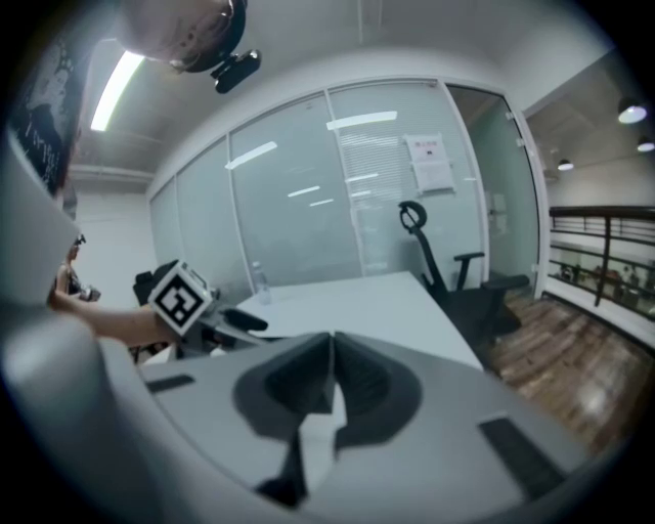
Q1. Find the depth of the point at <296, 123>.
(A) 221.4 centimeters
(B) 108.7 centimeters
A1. (B) 108.7 centimeters

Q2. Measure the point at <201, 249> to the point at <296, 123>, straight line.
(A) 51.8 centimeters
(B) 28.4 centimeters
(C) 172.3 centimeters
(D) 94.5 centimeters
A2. (C) 172.3 centimeters

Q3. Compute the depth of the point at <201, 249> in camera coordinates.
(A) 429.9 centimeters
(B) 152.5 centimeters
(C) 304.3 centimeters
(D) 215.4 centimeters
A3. (B) 152.5 centimeters

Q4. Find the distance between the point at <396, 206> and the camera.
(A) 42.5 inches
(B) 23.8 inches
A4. (A) 42.5 inches

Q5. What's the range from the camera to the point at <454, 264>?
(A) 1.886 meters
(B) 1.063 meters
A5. (B) 1.063 meters

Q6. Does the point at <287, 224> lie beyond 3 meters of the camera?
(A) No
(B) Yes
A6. (A) No

